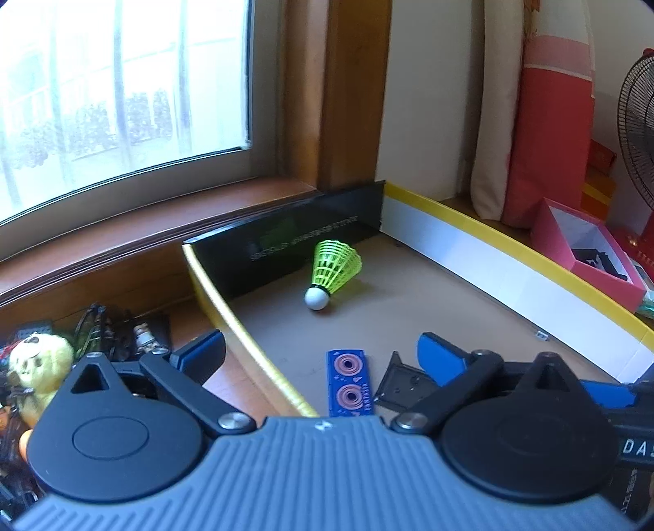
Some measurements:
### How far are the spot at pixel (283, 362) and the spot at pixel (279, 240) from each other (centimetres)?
~15.2 centimetres

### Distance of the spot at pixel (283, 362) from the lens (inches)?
~11.5 inches

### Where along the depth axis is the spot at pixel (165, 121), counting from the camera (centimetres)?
~34.2 centimetres

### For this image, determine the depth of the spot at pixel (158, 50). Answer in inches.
~11.2 inches

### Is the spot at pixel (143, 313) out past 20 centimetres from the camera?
yep

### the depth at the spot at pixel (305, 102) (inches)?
~14.5 inches

